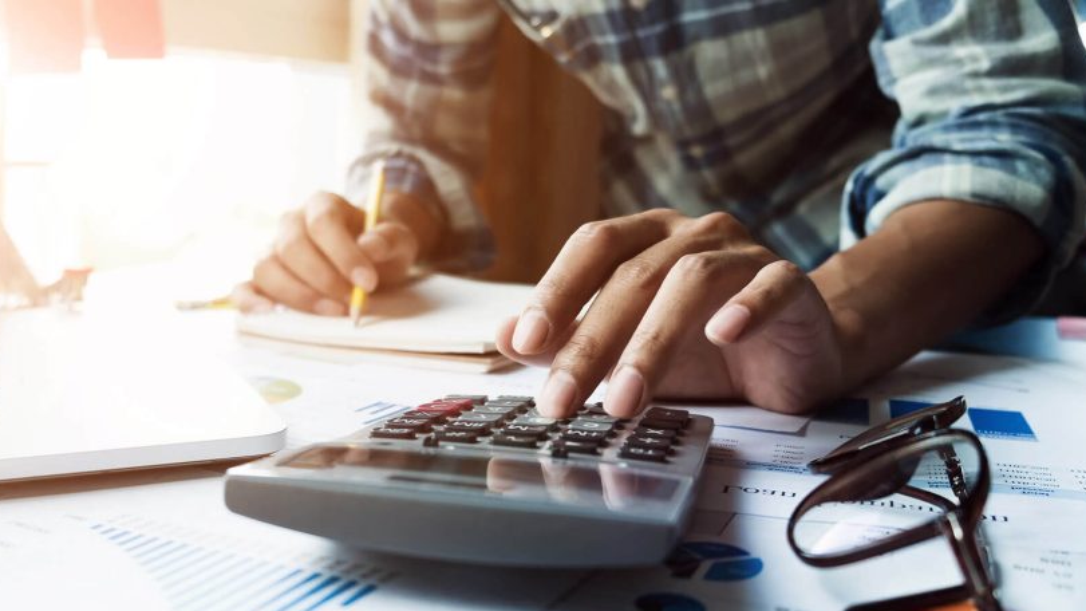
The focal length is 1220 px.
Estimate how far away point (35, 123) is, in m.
0.762
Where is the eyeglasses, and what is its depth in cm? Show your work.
Position in the image: (903, 507)
Opposite edges: (790, 543), (991, 477)
Size in pixels = sqrt((991 - 790)**2 + (543 - 477)**2) = 212 px
Actual size ~ 6.3 cm
Depth = focal length * actual size / size in pixels = 1220 * 6.3 / 212 = 36.3 cm
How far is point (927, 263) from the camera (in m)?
0.571
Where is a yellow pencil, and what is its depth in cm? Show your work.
Position in the image: (368, 225)
Opposite edges: (355, 326), (380, 160)
Size in pixels = sqrt((380 - 355)**2 + (326 - 160)**2) = 168 px
Actual size ~ 9.9 cm
Depth = focal length * actual size / size in pixels = 1220 * 9.9 / 168 = 71.9 cm
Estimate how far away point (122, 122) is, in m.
0.926
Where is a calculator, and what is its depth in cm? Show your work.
Position in the image: (493, 485)
Opposite edges: (225, 489), (699, 477)
Size in pixels = sqrt((699 - 225)**2 + (489 - 477)**2) = 474 px
Actual size ~ 13.4 cm
Depth = focal length * actual size / size in pixels = 1220 * 13.4 / 474 = 34.5 cm
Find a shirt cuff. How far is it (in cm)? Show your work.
Position in the image: (978, 186)
Opposite edges: (852, 176), (1082, 231)
Size in pixels = sqrt((1082 - 852)**2 + (231 - 176)**2) = 236 px
Actual size ~ 11.8 cm
Depth = focal length * actual size / size in pixels = 1220 * 11.8 / 236 = 61.0 cm
